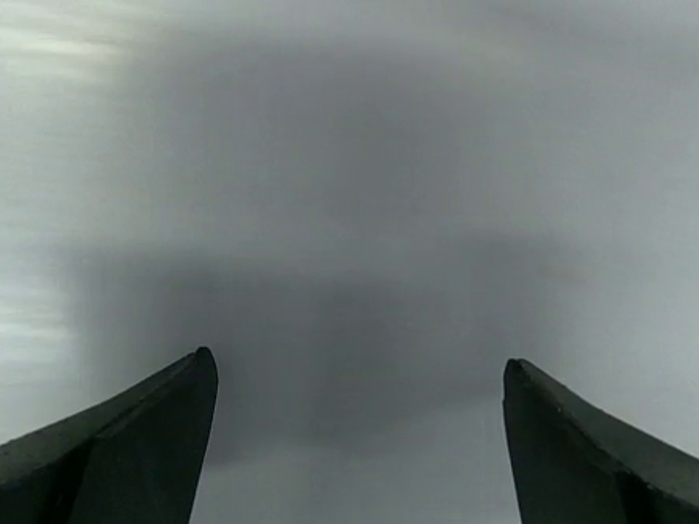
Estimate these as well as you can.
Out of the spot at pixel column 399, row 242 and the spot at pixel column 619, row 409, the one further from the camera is the spot at pixel column 619, row 409.
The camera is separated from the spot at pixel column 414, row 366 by 16.7 cm.
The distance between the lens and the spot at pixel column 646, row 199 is 17.1 cm.
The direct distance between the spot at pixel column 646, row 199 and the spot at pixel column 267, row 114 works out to 10.7 cm.
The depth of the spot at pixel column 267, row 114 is 14.3 cm.
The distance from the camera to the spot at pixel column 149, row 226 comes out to 14.3 cm.
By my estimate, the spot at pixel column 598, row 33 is 15.6 cm from the camera.
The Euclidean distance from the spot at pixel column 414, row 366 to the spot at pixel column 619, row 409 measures 7.2 cm.
